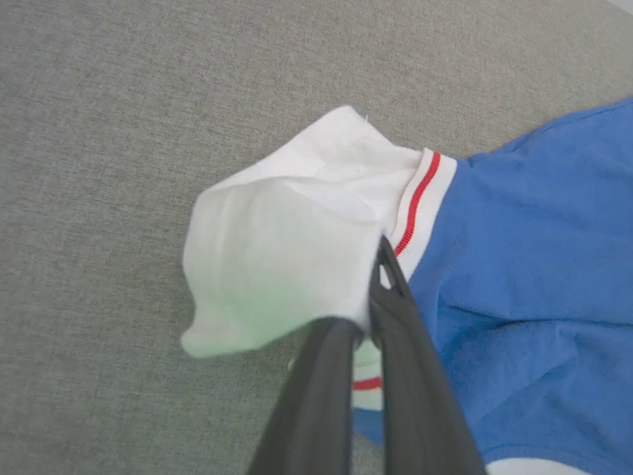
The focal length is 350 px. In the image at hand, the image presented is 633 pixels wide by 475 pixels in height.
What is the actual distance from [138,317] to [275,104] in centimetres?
11.3

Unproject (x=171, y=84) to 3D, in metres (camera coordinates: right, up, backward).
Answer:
(-0.068, 0.072, -0.165)

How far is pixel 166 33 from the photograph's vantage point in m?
0.170

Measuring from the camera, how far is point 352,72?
0.606 ft

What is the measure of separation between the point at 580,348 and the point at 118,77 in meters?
0.269

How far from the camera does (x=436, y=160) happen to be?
17.0cm

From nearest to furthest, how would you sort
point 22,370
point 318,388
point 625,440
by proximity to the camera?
1. point 318,388
2. point 22,370
3. point 625,440

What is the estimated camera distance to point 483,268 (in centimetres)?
16.6

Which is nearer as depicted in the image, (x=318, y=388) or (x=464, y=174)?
(x=318, y=388)

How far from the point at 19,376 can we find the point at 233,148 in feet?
0.391

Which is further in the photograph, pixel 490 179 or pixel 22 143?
pixel 490 179

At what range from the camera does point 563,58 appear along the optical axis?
232 mm

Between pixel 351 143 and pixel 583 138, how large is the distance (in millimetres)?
165

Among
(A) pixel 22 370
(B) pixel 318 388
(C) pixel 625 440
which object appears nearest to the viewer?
(B) pixel 318 388

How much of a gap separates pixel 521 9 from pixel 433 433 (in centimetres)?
31.0

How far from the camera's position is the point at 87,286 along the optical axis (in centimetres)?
14.3

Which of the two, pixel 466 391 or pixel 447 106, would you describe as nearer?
pixel 466 391

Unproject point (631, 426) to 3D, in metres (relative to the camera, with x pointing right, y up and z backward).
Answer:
(0.173, -0.106, -0.172)

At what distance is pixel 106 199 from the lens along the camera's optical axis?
149 mm

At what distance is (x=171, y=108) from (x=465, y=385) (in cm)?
18.3

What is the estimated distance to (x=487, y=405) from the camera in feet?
0.491

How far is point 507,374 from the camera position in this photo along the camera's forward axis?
0.152 m

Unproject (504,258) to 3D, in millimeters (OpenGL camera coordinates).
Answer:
(98, -11, -173)
